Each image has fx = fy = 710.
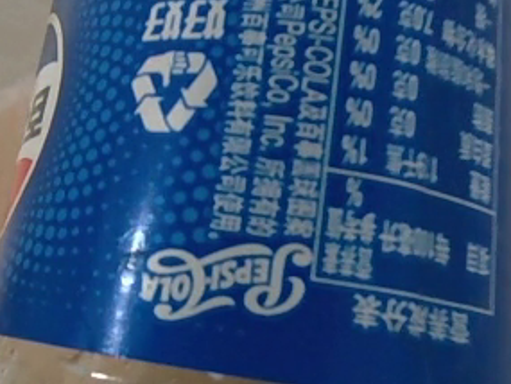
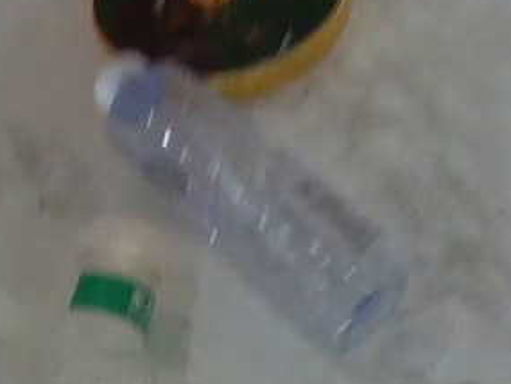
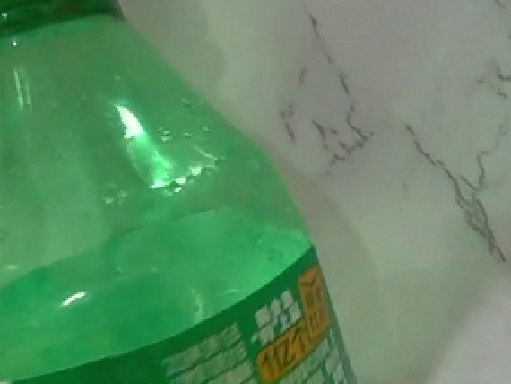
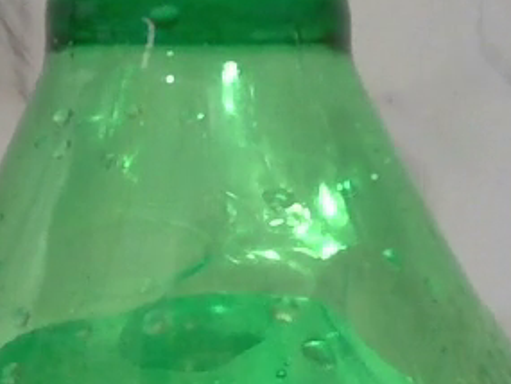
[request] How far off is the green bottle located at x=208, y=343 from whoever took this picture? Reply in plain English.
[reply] About 5.9 centimeters.
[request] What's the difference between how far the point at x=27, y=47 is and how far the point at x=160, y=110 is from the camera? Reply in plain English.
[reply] 8.6 centimeters farther.
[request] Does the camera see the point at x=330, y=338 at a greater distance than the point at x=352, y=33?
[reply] No.
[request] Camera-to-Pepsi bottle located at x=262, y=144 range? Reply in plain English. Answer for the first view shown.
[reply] Close to 5.9 centimeters.
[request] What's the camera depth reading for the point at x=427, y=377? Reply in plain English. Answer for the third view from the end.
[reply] Approximately 30.2 centimeters.
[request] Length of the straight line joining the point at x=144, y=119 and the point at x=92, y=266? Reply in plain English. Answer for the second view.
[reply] Looks like 7.6 centimeters.
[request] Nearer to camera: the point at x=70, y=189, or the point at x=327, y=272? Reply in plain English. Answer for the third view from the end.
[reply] Pretty sure it's the point at x=327, y=272.
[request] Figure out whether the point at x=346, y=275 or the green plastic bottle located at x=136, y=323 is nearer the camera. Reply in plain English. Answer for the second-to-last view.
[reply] the green plastic bottle located at x=136, y=323
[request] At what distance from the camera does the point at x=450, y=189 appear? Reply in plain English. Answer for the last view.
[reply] Maybe 16.4 centimeters.
